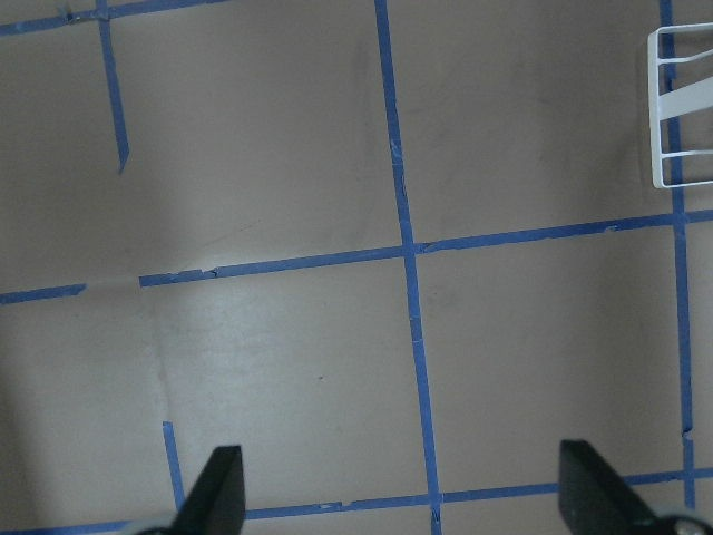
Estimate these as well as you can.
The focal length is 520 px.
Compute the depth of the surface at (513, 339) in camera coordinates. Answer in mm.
475
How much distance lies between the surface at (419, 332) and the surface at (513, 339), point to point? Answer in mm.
86
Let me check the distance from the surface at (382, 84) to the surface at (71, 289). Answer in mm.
344
